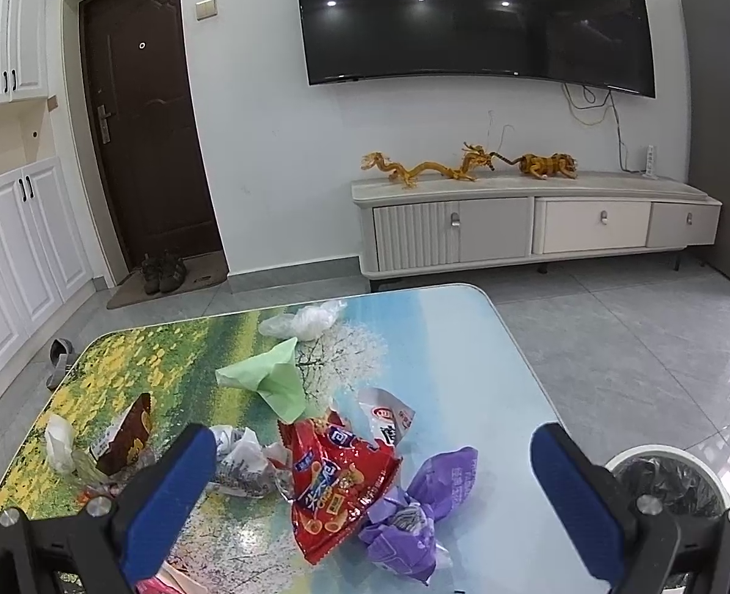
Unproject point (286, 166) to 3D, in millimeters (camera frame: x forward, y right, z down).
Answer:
(1407, -313, -518)

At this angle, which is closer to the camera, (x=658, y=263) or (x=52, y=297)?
(x=658, y=263)

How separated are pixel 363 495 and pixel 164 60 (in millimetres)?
2371

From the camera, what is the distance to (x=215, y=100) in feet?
4.13

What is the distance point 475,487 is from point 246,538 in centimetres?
16.3

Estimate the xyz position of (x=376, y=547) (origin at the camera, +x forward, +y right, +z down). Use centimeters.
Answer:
(16.6, 0.5, 13.1)

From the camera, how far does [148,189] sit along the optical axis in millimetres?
1977

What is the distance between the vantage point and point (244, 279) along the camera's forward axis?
1.62m

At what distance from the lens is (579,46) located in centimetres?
110.9

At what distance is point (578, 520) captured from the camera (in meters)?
0.07

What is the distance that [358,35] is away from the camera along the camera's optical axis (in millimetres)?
1108

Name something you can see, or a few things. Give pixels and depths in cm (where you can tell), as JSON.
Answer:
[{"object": "red snack bag", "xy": [339, 485], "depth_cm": 20.5}, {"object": "brown packet", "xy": [125, 436], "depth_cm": 26.2}, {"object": "white-and-red wrapper", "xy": [389, 415], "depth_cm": 27.0}, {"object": "clear plastic bag", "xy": [305, 321]}, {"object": "tabletop", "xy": [502, 393], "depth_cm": 30.4}, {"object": "crumpled purple wrapper", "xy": [423, 509], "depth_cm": 18.6}]

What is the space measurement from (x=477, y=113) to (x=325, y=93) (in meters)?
0.59

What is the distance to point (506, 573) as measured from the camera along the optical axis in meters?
0.17

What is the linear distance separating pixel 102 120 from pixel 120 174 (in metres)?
0.40

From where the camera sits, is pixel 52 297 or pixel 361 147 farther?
pixel 52 297

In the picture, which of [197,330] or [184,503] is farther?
[197,330]

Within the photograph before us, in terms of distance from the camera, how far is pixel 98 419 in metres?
0.32
